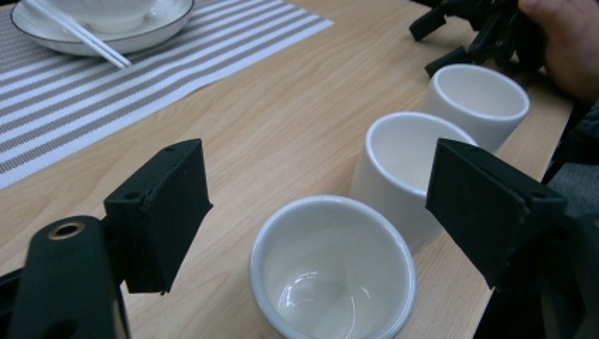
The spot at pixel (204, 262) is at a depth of 7 inches.
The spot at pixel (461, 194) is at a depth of 3 inches.
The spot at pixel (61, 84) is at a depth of 11 inches.
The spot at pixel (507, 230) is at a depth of 3 inches.
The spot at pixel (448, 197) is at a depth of 4 inches.
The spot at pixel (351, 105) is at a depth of 12 inches.
